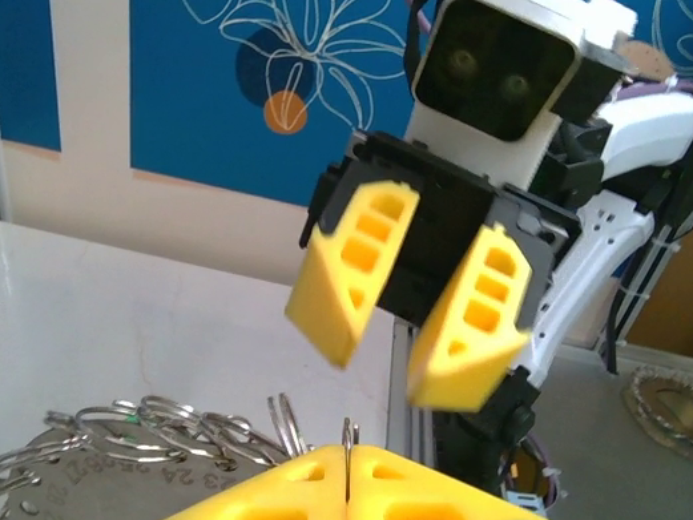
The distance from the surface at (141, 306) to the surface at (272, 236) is 8.8 in.
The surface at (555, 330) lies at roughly 18.7 in from the camera.
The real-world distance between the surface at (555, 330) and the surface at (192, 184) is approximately 22.3 in.
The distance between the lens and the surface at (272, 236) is 32.4 in.
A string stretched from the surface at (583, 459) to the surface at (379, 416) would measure 9.9 in.
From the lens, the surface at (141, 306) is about 28.0 in away.
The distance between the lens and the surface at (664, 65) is 25.7 in.
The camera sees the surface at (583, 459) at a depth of 24.4 in.
